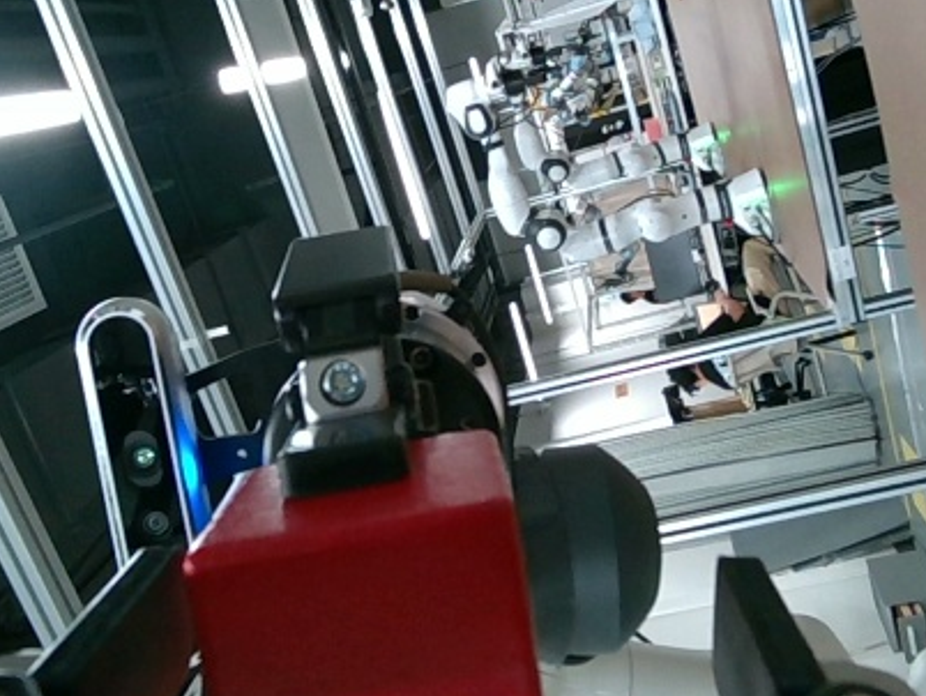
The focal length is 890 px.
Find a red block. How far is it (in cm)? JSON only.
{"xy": [360, 614], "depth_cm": 12.6}
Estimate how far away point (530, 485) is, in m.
0.329
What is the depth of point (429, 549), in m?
0.126
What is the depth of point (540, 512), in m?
0.322
